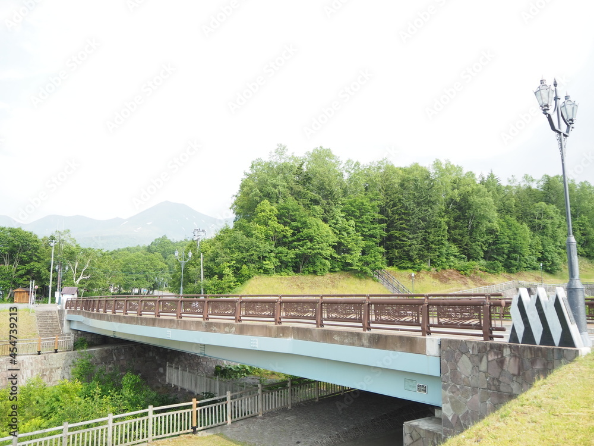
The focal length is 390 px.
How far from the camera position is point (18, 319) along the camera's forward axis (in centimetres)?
3053

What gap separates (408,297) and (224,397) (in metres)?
10.2

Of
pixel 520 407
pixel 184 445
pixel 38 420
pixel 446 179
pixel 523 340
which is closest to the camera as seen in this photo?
pixel 520 407

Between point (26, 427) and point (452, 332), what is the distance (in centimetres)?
1720

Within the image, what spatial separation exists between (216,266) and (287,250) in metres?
7.37

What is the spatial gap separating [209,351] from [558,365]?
11485mm

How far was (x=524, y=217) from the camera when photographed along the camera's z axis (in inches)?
2643

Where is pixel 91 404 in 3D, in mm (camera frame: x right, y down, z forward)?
(-9302, 8225, 17641)

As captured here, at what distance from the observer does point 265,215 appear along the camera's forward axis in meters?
40.2

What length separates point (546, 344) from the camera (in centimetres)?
700

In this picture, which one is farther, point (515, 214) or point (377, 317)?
point (515, 214)

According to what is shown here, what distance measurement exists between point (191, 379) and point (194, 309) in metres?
8.87

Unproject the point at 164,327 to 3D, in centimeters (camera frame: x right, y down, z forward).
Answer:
(-546, 429, 1600)

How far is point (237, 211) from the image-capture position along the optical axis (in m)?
48.0

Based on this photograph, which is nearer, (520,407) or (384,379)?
(520,407)

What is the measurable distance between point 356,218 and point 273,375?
2736 centimetres

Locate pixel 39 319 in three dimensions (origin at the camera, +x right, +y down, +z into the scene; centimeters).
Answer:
(-2065, 769, 3122)

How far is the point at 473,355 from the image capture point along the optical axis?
299 inches

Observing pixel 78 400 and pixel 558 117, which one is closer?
pixel 558 117

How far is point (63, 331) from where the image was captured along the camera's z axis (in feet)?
94.2

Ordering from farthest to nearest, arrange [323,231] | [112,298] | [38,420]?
[323,231], [112,298], [38,420]

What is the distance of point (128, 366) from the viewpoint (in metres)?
25.1

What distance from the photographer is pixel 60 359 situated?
24484mm
